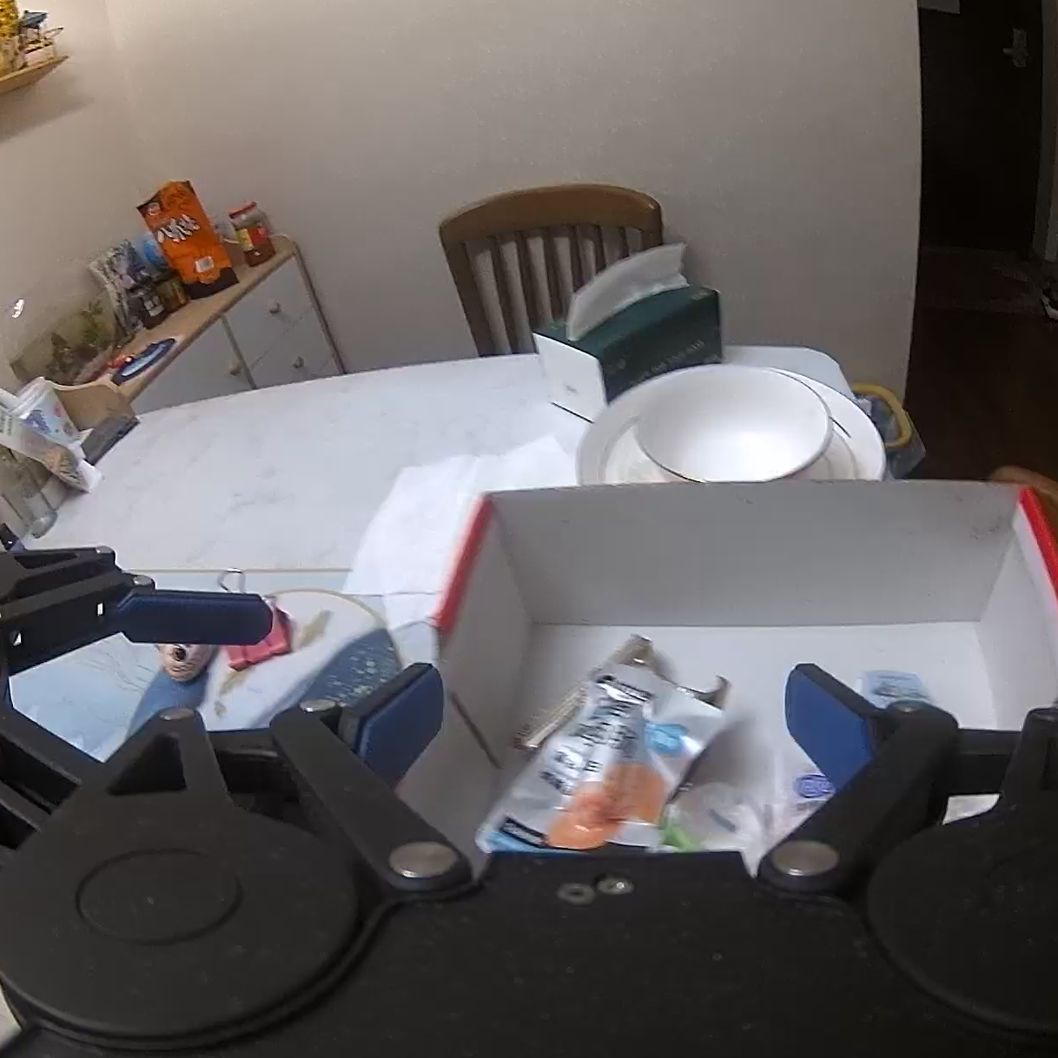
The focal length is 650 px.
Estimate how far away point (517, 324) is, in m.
1.32
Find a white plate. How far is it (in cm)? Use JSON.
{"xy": [609, 452], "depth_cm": 45.3}
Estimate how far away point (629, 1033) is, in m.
0.04
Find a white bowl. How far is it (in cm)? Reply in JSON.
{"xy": [715, 420], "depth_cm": 41.4}
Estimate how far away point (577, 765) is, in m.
0.27
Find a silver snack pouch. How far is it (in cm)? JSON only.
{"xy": [598, 785], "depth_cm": 25.8}
